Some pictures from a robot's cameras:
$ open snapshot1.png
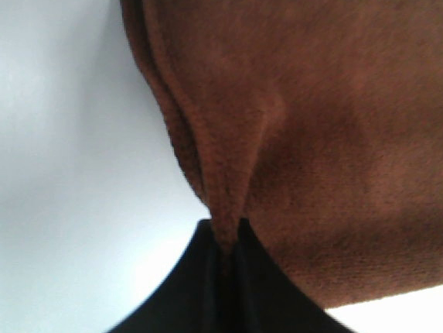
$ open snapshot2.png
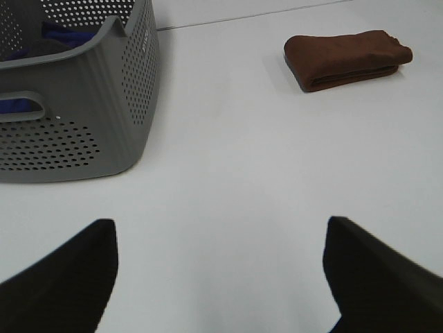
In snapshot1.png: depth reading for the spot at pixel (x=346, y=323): 23.0 cm
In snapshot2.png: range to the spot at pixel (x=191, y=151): 47.9 cm
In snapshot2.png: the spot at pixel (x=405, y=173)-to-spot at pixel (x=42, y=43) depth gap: 8.3 cm
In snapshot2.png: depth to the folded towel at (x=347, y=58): 52.0 cm
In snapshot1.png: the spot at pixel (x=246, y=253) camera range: 9.5 cm
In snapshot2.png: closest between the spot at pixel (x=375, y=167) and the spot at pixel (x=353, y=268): the spot at pixel (x=353, y=268)
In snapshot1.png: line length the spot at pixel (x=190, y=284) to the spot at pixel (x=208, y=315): 1.2 cm
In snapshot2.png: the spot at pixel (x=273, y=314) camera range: 33.5 cm
